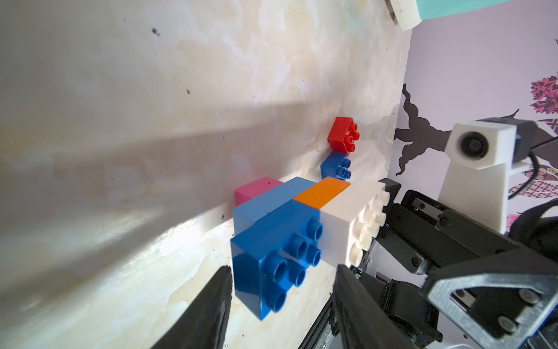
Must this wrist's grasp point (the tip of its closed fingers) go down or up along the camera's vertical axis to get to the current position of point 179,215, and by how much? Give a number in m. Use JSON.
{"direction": "up", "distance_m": 0.026}

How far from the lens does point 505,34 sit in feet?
1.366

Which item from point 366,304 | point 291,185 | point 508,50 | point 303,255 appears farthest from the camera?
point 508,50

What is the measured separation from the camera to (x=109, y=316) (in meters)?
0.090

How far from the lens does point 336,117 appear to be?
232mm

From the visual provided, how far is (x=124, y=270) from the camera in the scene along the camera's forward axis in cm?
9.1

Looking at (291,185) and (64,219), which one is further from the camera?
(291,185)

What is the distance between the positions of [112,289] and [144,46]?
0.331ft

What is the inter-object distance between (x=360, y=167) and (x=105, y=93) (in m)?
0.343

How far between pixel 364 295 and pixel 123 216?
105 mm

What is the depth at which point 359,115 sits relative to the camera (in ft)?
0.953

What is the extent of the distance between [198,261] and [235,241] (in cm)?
5.2

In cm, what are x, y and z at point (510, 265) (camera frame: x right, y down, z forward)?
(13.8, 5.5, 11.7)

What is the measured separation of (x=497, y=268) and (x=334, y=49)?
20.1cm

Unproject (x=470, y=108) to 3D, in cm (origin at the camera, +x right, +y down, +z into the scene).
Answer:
(46.7, -13.5, 48.0)

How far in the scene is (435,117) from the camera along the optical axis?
1.720ft

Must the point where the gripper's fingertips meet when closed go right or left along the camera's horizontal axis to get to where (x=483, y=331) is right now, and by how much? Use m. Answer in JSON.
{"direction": "right", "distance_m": 0.124}

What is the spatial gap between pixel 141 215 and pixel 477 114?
68.2 cm

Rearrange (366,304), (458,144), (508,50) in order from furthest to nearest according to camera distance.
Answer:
(508,50)
(458,144)
(366,304)

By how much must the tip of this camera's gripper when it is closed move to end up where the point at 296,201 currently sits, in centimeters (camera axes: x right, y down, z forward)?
(1.0, -3.1, 2.2)

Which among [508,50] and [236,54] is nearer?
[236,54]

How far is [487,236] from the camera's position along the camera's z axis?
149 mm

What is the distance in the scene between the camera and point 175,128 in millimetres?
95

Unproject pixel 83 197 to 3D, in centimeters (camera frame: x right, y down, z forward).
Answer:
(-7.6, 1.1, 7.5)

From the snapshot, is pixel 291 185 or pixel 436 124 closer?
pixel 291 185

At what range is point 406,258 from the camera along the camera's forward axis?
19.5 centimetres

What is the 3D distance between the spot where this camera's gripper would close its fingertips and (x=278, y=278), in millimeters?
12
